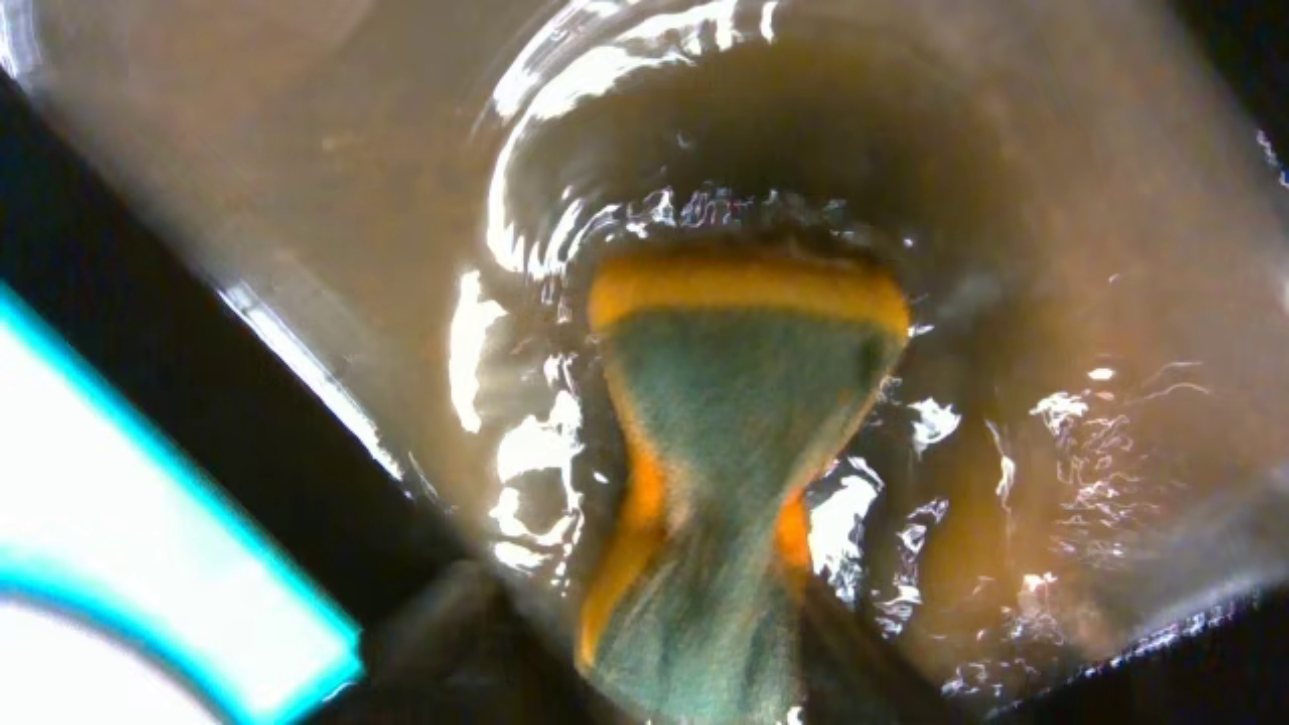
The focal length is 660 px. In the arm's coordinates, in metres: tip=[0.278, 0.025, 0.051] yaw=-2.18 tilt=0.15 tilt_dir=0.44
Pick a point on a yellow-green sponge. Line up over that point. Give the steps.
Yellow-green sponge: at (736, 436)
Where the gripper would land: (657, 501)
Error right in the image ≈ 0.013 m
Error up in the image ≈ 0.015 m
Image right, in the arm's axes = (cos(yaw), sin(yaw)) = (cos(-2.18), sin(-2.18)) = (-0.572, -0.820)
Image up, in the arm's axes = (-sin(yaw), cos(yaw)) = (0.820, -0.572)
Move = error right × image right + error up × image up = 0.013 × (-0.572, -0.820) + 0.015 × (0.820, -0.572) = (0.005, -0.019) m
Target = tip + move = (0.278, 0.025) + (0.005, -0.019) = (0.283, 0.006) m
Length of the move = √(0.005² + (-0.019)²) = 0.01965 m
Lined up to begin with (within 0.02 m)? 0.01965 < 0.02, so yes
